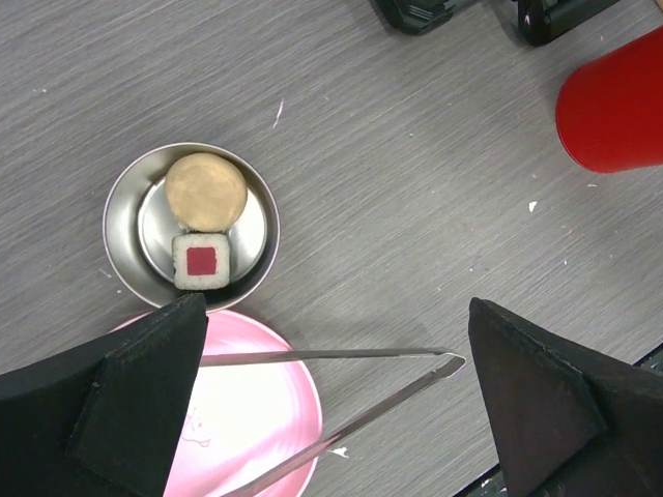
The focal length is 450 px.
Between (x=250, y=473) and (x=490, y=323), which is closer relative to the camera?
(x=490, y=323)

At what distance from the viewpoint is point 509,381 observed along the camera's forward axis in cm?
11.2

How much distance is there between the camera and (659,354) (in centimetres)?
43.2

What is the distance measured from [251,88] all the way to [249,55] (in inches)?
1.04

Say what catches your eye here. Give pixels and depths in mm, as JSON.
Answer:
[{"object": "steel bowl", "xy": [117, 208], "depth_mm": 310}]

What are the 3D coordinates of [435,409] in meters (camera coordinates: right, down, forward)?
(0.094, 0.146, 0.401)

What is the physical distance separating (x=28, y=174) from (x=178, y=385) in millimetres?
302

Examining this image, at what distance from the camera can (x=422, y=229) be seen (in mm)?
391

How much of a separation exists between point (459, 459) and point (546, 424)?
35.9 centimetres

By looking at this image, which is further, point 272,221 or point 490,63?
point 490,63

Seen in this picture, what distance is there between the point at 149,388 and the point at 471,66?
1.252 feet

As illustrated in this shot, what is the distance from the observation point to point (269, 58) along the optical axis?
1.197 feet

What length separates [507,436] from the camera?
0.114 m

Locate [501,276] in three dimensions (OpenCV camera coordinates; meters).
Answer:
(0.156, 0.026, 0.404)

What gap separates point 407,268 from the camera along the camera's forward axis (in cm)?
39.0

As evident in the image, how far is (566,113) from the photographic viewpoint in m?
0.392

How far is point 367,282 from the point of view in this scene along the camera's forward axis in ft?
1.265

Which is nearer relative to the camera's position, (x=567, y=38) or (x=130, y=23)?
(x=130, y=23)
